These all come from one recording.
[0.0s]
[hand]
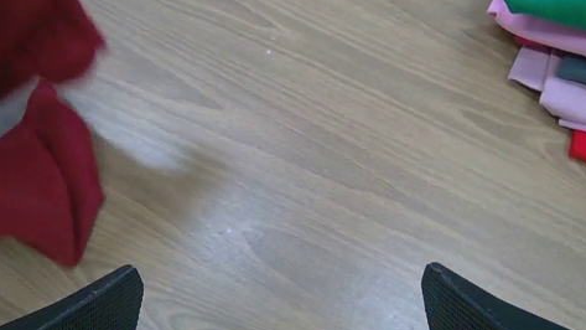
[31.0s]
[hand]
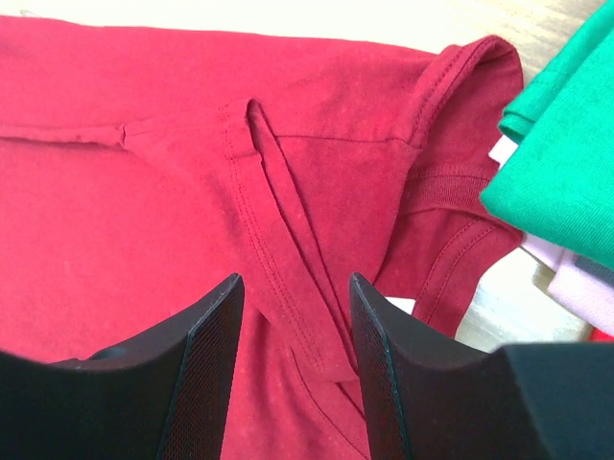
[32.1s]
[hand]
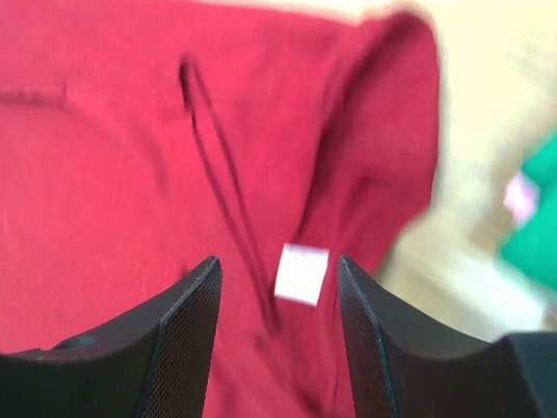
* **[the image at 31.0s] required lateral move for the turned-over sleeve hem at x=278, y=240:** left
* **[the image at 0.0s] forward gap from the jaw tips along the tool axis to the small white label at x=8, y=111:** 19.2 centimeters
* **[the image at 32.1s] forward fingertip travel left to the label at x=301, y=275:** 4.5 centimeters
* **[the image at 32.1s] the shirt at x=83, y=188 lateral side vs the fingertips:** left
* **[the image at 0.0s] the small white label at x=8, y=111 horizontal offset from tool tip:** 19.6 centimeters to the left
